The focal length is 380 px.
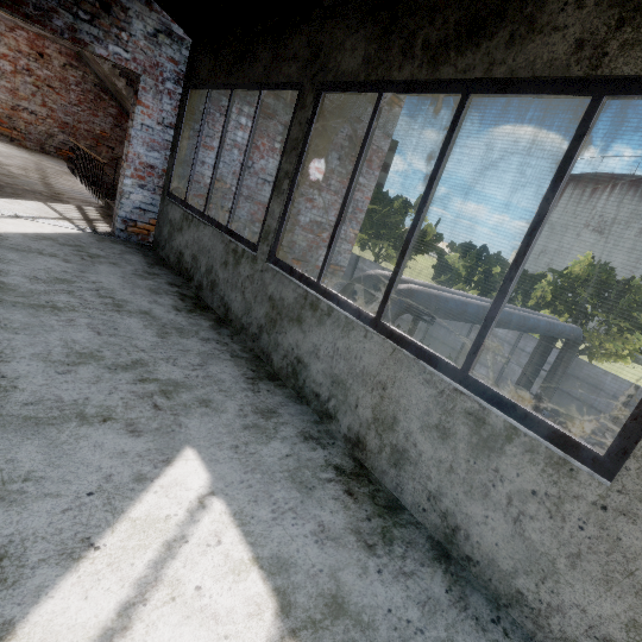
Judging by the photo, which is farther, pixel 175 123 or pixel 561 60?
pixel 175 123

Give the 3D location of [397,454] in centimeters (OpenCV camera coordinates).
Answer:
(47, 82, 226)

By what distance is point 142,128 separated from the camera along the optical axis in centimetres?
562

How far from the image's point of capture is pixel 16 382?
220 cm

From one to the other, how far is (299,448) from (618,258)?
283 ft

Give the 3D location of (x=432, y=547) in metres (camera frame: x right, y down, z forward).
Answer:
(0.60, 1.21, 1.94)

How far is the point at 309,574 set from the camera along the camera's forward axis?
5.19ft

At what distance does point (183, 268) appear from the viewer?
5.18m

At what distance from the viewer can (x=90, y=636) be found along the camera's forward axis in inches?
46.2

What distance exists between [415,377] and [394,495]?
74 cm

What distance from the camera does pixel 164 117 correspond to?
5712 mm

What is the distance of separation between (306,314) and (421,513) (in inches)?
65.5

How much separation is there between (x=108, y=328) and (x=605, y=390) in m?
21.2

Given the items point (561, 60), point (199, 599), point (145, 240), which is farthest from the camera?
point (145, 240)

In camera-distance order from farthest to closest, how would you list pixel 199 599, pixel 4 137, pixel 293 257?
pixel 4 137, pixel 293 257, pixel 199 599

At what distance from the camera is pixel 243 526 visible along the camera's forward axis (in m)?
1.72

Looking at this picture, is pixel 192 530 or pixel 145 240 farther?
pixel 145 240

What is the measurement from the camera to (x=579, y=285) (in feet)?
63.3

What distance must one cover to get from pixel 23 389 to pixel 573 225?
92658mm

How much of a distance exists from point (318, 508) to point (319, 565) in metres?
0.34

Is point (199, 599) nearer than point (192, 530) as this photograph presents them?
Yes

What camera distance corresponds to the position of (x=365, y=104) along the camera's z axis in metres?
7.39

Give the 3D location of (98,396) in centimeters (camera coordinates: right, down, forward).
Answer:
(-130, 45, 230)
